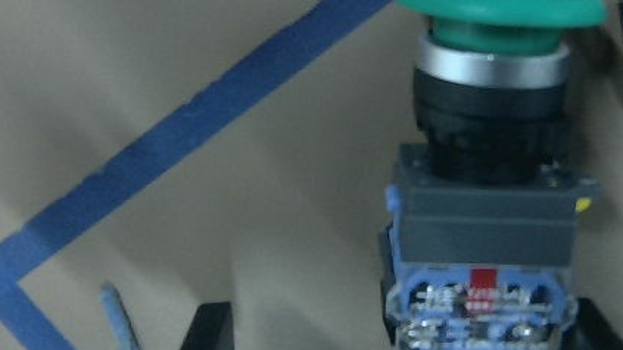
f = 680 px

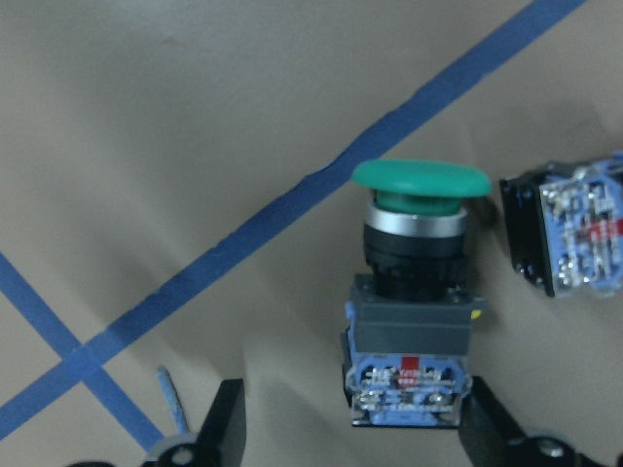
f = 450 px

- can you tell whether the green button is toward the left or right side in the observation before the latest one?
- Right
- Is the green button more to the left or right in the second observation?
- Right
